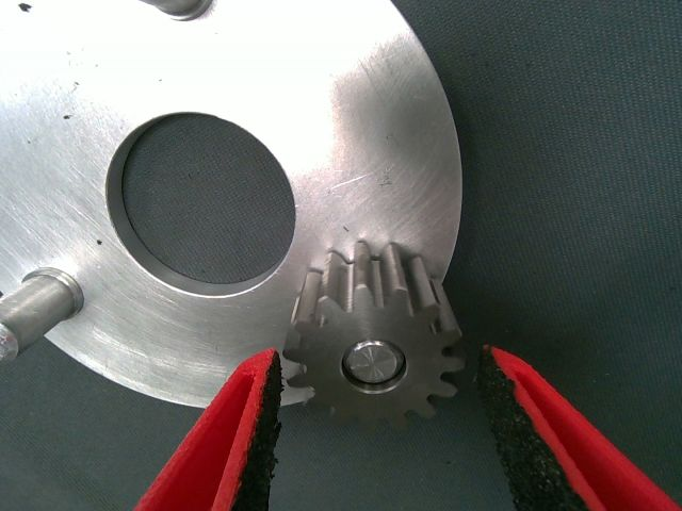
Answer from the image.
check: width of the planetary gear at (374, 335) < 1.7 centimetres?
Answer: no
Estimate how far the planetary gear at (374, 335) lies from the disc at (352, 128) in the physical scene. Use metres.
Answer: 0.049 metres
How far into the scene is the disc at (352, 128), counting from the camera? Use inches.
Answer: 3.9 inches
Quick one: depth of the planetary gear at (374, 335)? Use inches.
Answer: 3.5 inches
